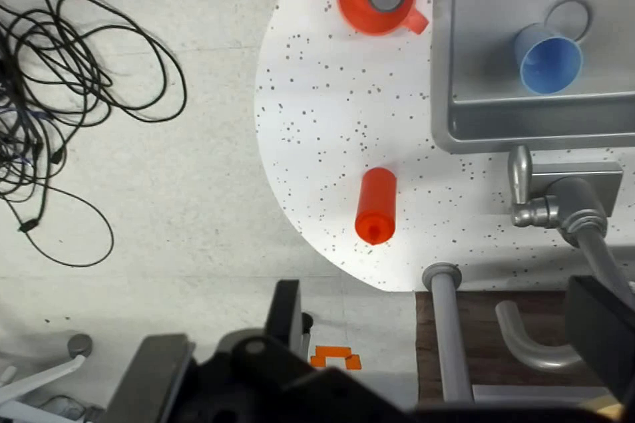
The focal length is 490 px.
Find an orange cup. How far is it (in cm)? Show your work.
Location: (374, 22)
Edges: (343, 17), (424, 17)
Span in the image = 424 - 343 = 81 px
True span: about 6.0 cm
Distance from the camera = focal length * true span / span in the image = 490 * 6.0 / 81 = 36.3 cm
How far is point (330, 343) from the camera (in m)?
1.43
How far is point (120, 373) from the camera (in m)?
1.60
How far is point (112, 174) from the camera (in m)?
1.15
